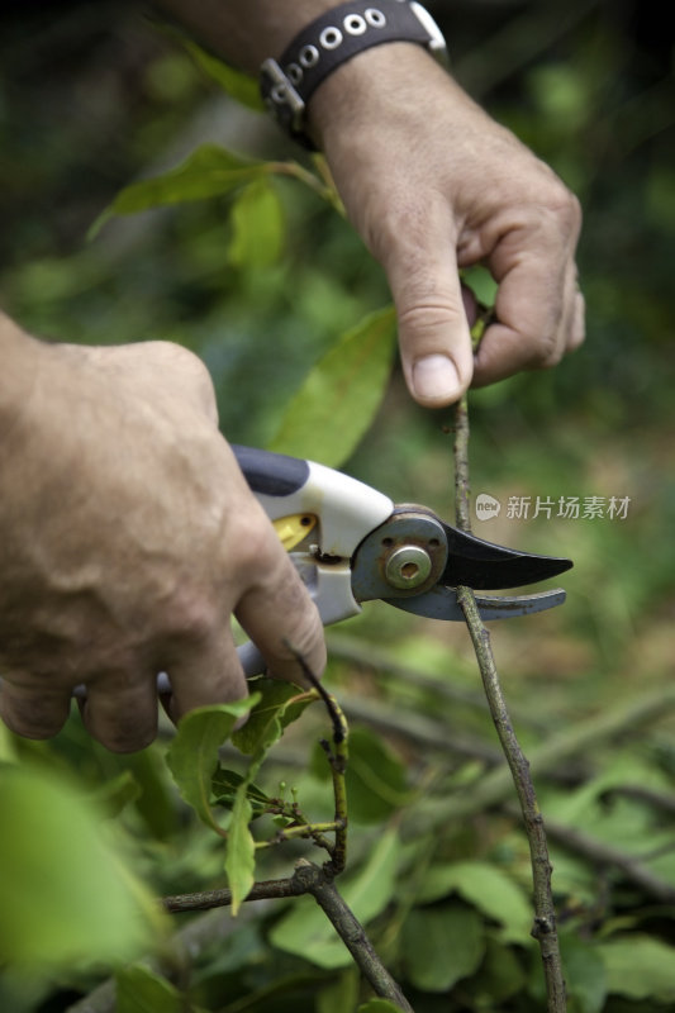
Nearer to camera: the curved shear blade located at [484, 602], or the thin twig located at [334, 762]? The thin twig, it seems.
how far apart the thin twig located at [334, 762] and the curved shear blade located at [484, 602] It comes to 10.8 cm.
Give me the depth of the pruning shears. Roughly 53.3 cm.
